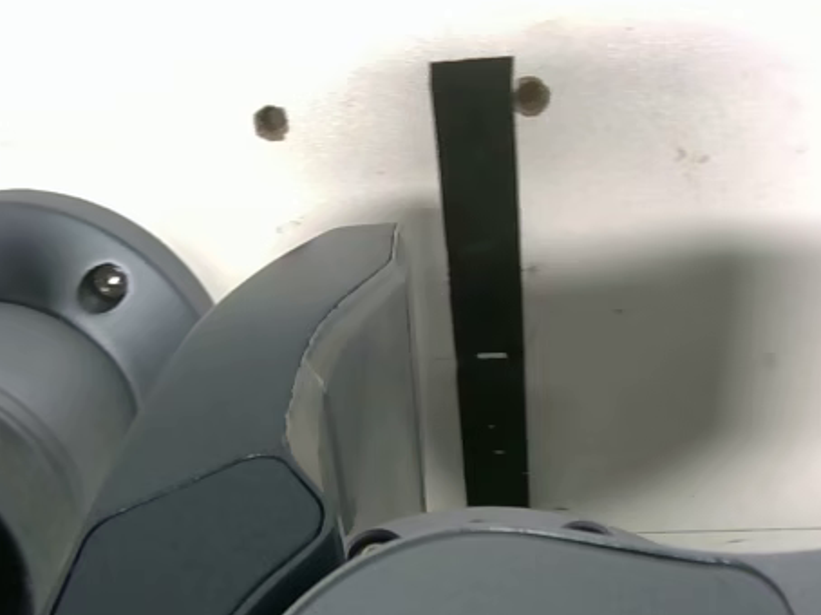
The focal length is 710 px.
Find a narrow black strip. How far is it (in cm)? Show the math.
Location: (478, 257)
Edge pixels: (450, 284), (522, 280)
Size in the image = sqrt((522 - 450)^2 + (284 - 280)^2) = 72 px
Real size ≈ 2.0 cm
Depth = focal length * real size / size in the image = 710 * 2.0 / 72 = 19.7 cm
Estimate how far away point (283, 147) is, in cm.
18.0
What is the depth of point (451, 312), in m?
0.197
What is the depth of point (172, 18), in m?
0.168
